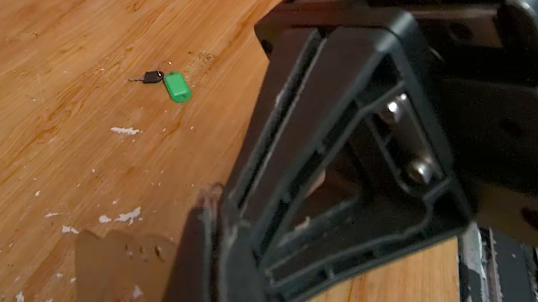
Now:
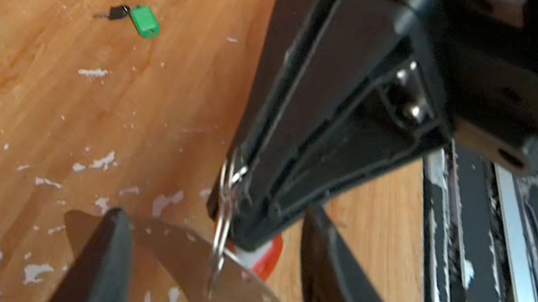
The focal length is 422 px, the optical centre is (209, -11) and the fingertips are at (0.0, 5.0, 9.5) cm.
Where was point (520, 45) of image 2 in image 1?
[504, 67]
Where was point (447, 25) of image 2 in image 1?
[432, 56]
